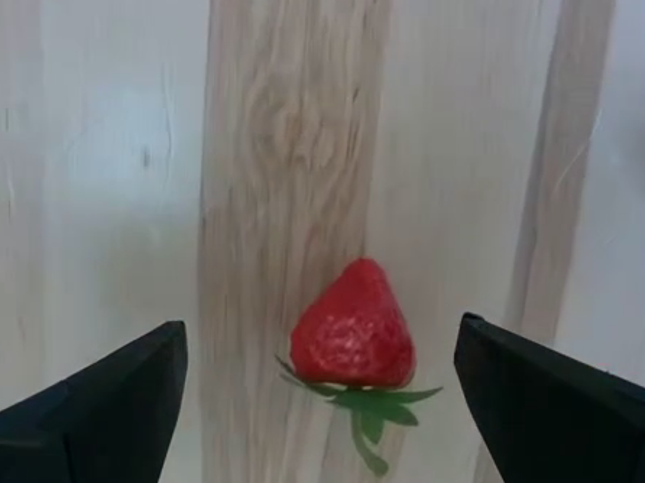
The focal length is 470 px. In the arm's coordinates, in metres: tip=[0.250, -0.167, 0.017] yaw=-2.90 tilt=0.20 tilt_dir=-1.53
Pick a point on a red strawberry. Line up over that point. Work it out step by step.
Red strawberry: at (352, 349)
Where the gripper would land: (318, 338)
Gap right in the image: about 0.008 m
Gap up in the image: about -0.002 m
Image right, in the arm's axes = (cos(yaw), sin(yaw)) = (cos(-2.90), sin(-2.90)) = (-0.971, -0.239)
Image up, in the arm's axes = (-sin(yaw), cos(yaw)) = (0.239, -0.971)
Move = gap right * image right + gap up * image up = 0.008 * (-0.971, -0.239) + (-0.002) * (0.239, -0.971) = (-0.008, 0.000) m
Target = tip + move = (0.250, -0.167) + (-0.008, 0.000) = (0.242, -0.167) m
Distance to move = sqrt((-0.008)^2 + 0.000^2) = 0.008 m
Lined up before moving (within 0.02 m)? 0.008 < 0.02, so yes
